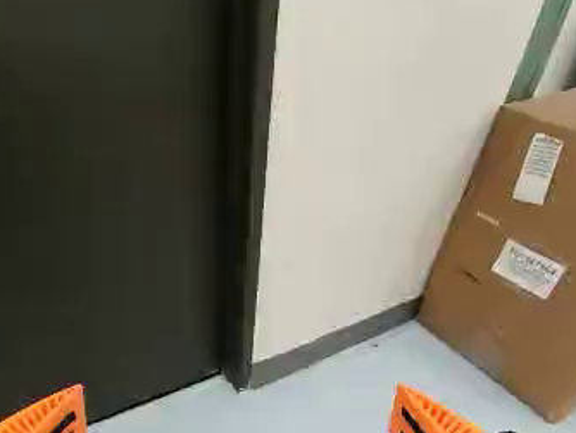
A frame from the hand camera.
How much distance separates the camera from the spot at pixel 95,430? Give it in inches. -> About 34.8 inches.
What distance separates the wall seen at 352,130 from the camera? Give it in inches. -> About 35.9 inches.
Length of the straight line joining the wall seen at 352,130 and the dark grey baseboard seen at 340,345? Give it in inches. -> About 24.8 inches.
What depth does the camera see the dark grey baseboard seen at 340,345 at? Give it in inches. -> About 47.9 inches.
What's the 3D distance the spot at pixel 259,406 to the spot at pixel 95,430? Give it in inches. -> About 16.6 inches.
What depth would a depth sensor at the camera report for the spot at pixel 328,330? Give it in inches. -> About 46.6 inches.
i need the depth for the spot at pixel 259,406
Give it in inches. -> About 39.9 inches.
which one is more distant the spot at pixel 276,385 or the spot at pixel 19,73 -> The spot at pixel 276,385.
